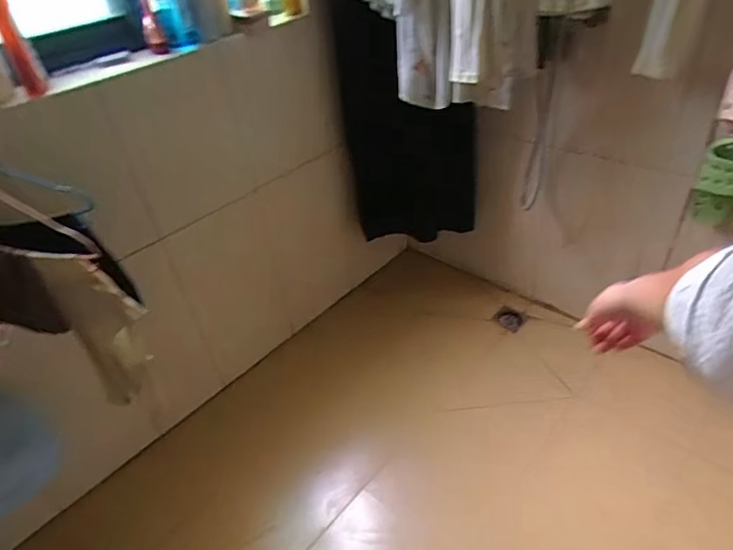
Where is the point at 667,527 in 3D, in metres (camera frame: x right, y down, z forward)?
(0.708, 0.595, 1.164)

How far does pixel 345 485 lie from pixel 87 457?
692 mm

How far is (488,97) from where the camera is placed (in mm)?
1177

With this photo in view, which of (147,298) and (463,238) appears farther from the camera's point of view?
(463,238)

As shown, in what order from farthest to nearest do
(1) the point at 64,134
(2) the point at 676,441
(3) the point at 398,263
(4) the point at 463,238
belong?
(3) the point at 398,263 > (4) the point at 463,238 > (2) the point at 676,441 > (1) the point at 64,134

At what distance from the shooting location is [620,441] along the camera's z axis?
1313 mm

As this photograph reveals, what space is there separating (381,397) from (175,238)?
2.374 ft

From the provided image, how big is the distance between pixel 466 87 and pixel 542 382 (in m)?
0.868

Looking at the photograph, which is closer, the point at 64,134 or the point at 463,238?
the point at 64,134

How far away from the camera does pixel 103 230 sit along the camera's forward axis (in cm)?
117.3

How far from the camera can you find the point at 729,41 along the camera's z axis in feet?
3.234

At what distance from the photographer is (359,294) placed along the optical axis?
1752 millimetres

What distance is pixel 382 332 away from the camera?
160.3 cm

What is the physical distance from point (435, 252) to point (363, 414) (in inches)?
24.11

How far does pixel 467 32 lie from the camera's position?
1.009 meters

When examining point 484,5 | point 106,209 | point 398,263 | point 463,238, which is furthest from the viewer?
point 398,263

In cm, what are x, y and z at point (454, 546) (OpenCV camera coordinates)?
(21.5, 66.6, 121.0)

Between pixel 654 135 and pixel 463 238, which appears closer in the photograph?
pixel 654 135

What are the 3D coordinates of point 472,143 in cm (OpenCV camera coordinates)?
(29.0, -35.9, 135.2)

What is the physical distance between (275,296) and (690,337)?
4.663ft

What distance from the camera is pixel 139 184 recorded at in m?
1.240

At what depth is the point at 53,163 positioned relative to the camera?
1029 millimetres

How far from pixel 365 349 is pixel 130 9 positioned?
106.8 centimetres
